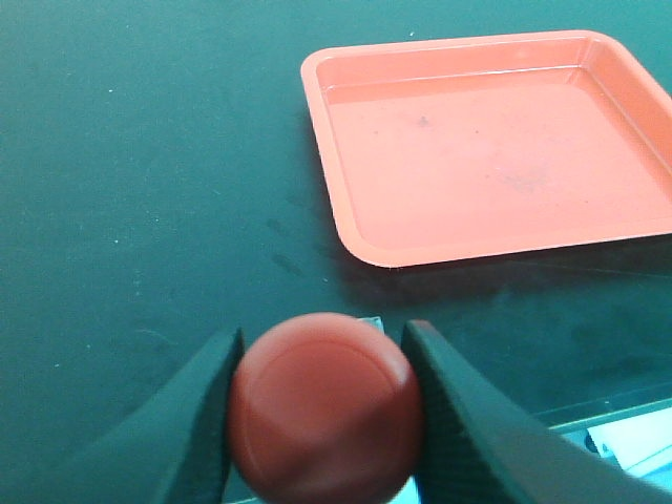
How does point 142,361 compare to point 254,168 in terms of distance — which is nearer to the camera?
point 142,361

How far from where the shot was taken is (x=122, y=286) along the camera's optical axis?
37.5 cm

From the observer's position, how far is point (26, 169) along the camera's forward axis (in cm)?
44.4

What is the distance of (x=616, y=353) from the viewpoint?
1.170ft

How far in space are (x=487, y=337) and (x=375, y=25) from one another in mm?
401

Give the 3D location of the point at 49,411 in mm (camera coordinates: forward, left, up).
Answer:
(319, 169, -111)

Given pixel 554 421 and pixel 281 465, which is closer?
pixel 281 465

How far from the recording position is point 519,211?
1.409 feet

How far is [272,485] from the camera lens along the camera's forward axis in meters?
0.09

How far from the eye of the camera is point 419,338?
0.10 meters

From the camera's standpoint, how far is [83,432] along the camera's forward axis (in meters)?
0.31

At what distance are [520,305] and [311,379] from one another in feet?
1.04

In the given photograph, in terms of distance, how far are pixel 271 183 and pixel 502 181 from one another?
0.20 metres

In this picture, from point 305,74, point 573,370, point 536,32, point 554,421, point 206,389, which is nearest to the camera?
point 206,389

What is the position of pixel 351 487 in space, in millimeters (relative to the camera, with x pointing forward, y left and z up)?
(79, -4, -39)

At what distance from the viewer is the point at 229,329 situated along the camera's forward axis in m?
0.36

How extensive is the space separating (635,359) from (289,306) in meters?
0.24
